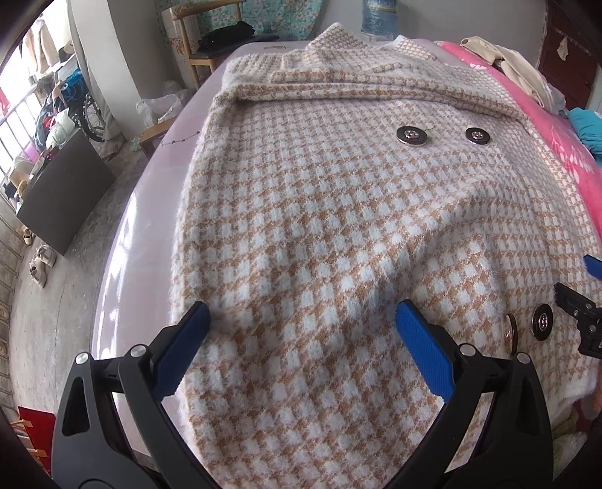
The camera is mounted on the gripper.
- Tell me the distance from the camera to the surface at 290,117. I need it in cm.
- approximately 19.7 centimetres
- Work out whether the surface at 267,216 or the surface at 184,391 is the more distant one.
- the surface at 267,216
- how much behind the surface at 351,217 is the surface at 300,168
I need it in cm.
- approximately 2.1 centimetres
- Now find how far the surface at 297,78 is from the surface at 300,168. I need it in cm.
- approximately 14.2 centimetres
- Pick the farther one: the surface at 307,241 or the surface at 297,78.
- the surface at 297,78
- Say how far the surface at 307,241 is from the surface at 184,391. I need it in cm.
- approximately 10.9 centimetres
